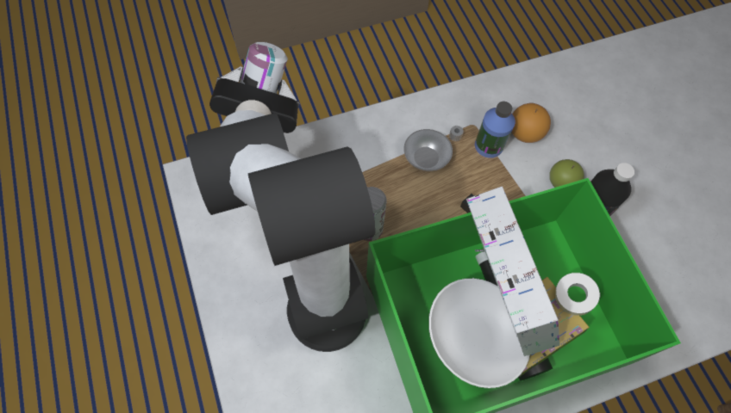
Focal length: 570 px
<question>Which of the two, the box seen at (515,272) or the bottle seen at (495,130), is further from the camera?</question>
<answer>bottle</answer>
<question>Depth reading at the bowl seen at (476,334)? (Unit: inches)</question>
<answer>36.5</answer>
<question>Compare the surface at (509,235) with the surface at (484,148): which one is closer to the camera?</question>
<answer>surface at (509,235)</answer>
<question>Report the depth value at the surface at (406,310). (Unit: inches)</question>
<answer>41.3</answer>
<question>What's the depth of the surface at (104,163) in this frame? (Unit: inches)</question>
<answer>84.4</answer>
